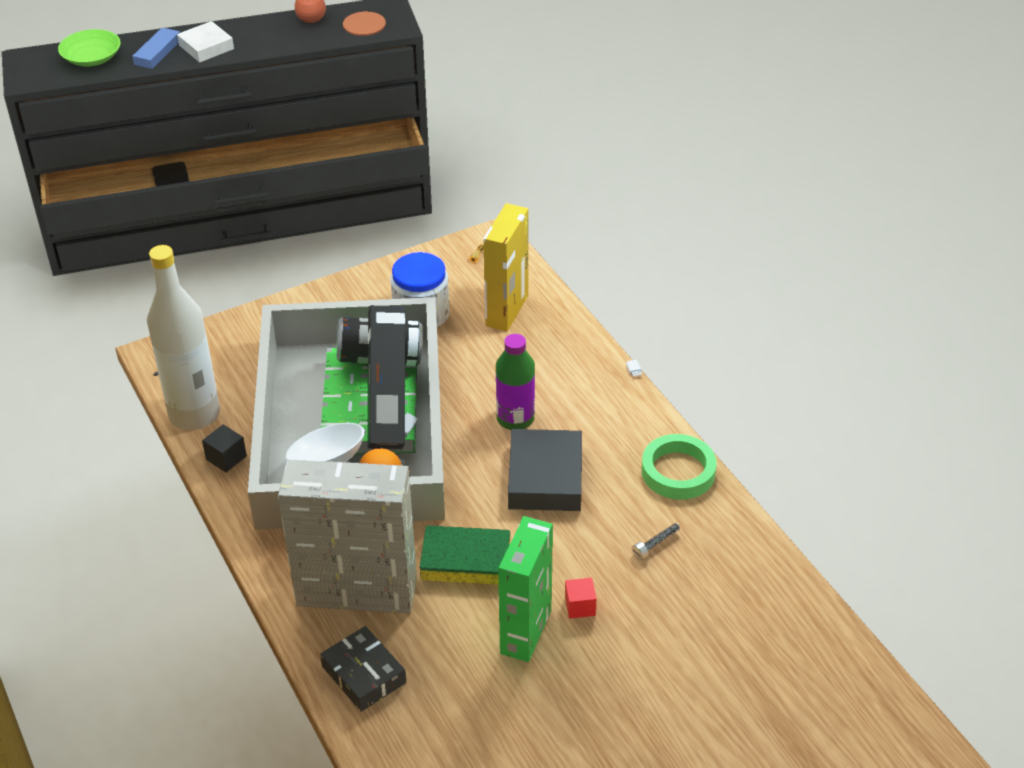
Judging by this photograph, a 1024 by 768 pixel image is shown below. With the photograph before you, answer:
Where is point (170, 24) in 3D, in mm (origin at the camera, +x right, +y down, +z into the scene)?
(-932, -981, 4253)

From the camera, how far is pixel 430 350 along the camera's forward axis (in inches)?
89.46

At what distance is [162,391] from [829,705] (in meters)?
1.024

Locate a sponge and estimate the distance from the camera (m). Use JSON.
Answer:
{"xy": [463, 554], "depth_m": 2.057}

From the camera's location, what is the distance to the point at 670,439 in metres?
2.211

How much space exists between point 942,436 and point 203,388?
1579mm

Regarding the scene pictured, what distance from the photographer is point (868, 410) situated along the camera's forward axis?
3.168 m

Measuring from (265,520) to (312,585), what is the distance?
160mm

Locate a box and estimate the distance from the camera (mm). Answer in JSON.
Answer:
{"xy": [363, 668], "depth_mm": 1924}

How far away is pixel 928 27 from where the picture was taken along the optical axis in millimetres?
4220

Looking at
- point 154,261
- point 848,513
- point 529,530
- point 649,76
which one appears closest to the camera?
point 529,530

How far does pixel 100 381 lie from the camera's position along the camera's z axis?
3242 mm

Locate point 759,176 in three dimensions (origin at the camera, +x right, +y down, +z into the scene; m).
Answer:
(0.594, -0.498, 3.740)

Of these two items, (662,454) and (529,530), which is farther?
(662,454)

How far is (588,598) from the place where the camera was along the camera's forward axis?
199.3 centimetres

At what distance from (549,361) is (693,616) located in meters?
0.515

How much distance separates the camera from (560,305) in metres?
2.456

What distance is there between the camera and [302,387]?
2322 millimetres

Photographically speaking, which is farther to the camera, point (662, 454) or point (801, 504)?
point (801, 504)
